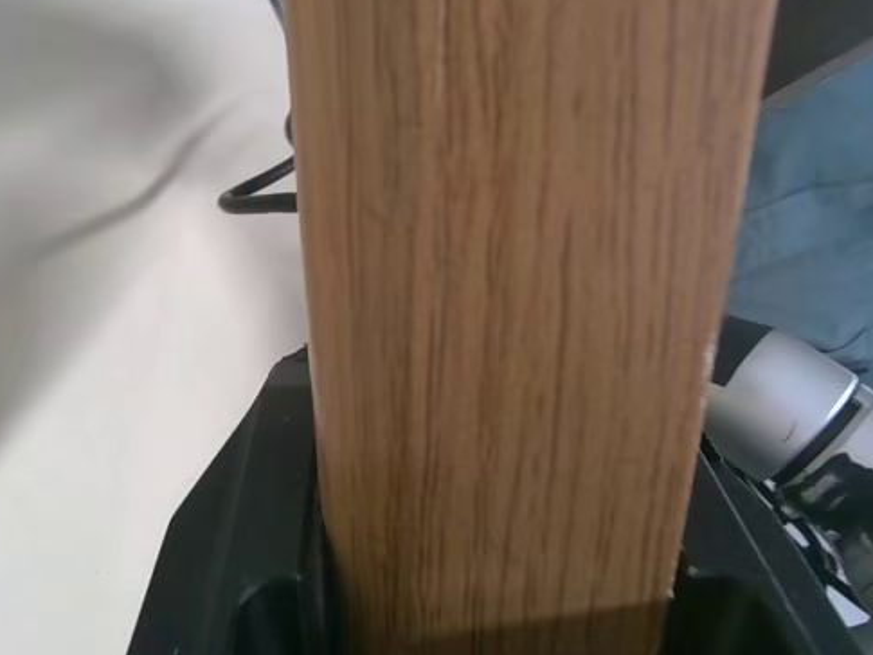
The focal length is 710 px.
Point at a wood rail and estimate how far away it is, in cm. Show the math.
Location: (521, 278)
Edges: (306, 295), (724, 295)
Apparent size = 724 - 306 = 418 px
True size ≈ 3.4 cm
Distance = focal length · true size / apparent size = 710 · 3.4 / 418 = 5.8 cm
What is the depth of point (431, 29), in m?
0.054
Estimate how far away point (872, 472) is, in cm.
28.2
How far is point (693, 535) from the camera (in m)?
0.064
